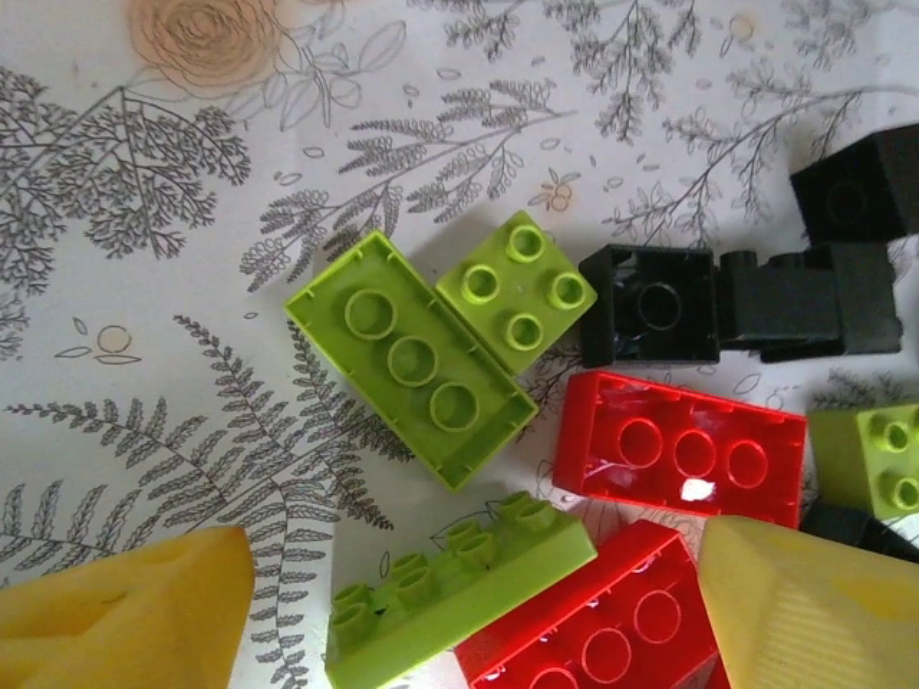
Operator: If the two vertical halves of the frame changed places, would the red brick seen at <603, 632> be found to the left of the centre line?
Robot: yes
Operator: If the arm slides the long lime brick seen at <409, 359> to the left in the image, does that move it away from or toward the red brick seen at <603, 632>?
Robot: away from
